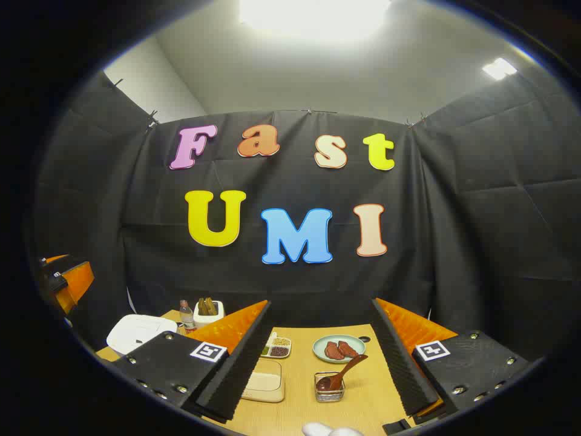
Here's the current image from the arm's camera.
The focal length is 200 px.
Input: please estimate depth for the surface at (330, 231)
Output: I'd estimate 37.1 inches.
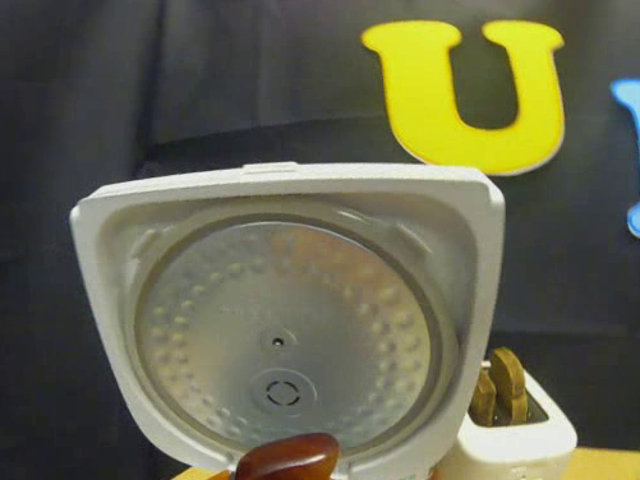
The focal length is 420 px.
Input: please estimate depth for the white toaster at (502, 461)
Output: I'd estimate 11.0 inches.
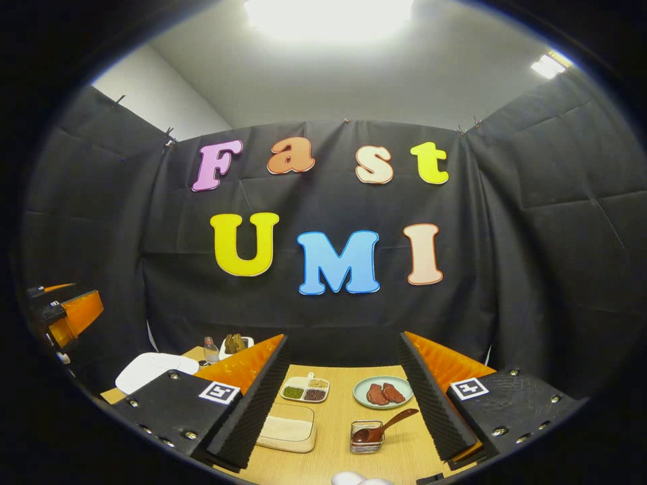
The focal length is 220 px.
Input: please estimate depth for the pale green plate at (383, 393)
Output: I'd estimate 20.3 inches.
